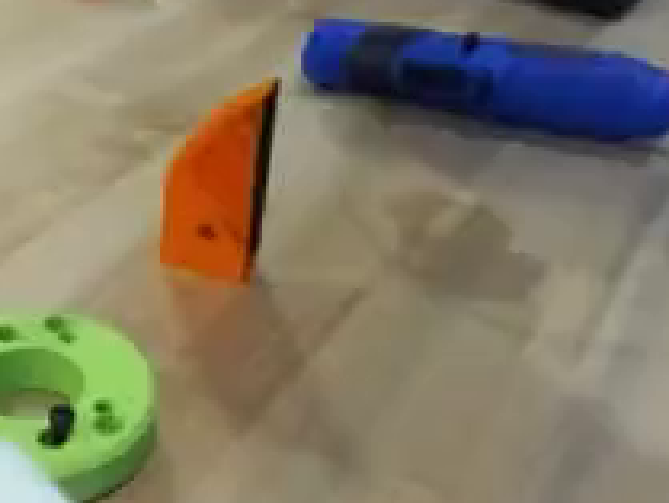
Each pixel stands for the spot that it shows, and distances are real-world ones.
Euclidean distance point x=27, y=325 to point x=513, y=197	0.269 m.
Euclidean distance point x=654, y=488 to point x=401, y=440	0.091 m.
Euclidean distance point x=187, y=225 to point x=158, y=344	0.059 m.
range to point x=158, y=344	0.452 m.
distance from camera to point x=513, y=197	0.589 m.
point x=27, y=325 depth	0.418 m.
